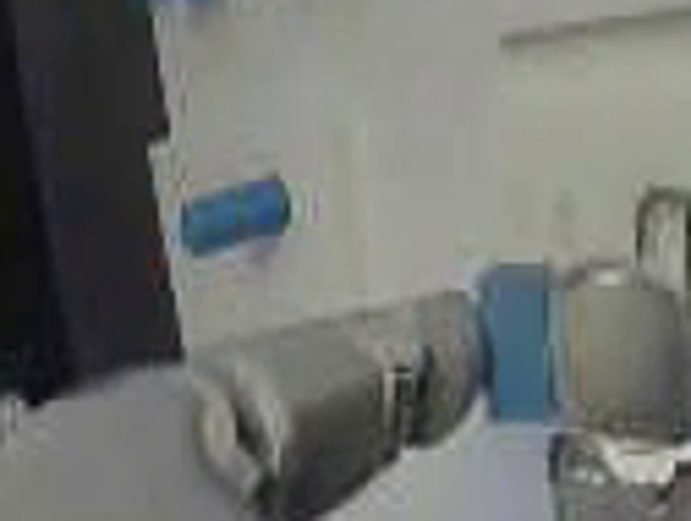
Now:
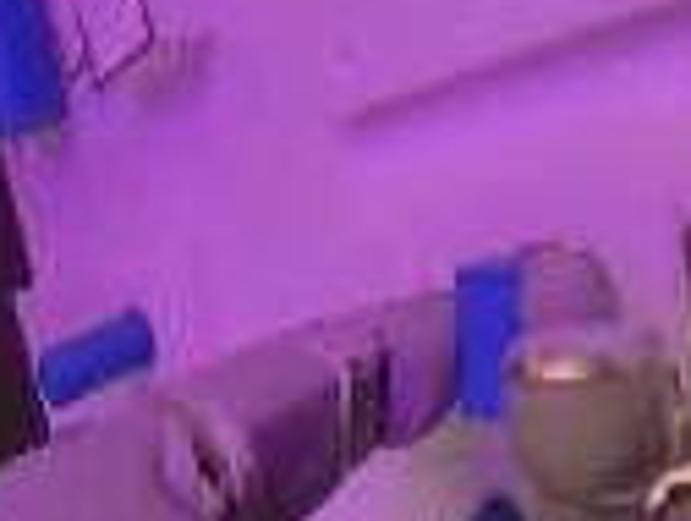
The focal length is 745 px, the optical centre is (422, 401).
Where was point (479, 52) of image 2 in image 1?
[646, 3]
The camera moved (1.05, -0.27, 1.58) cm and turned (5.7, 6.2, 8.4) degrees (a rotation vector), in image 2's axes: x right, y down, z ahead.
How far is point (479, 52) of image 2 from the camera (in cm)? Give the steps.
In image 1: (646, 3)
Lens distortion: too large to triangulate
Estimated depth ~ 13.8 cm
